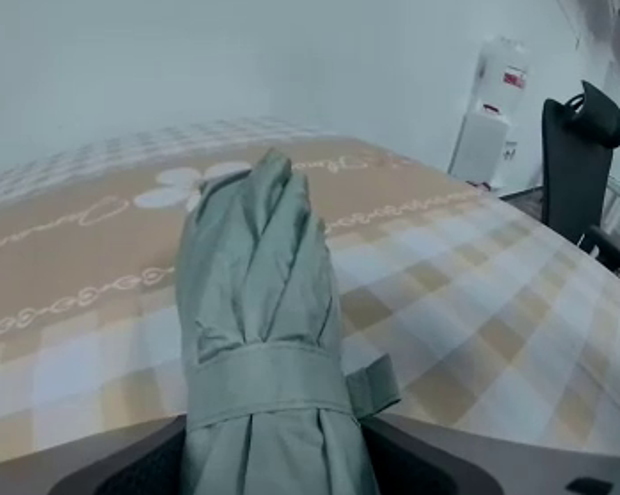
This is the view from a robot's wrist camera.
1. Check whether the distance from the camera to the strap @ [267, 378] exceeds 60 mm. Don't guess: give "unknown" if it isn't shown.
Yes.
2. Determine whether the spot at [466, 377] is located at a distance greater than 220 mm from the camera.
No.
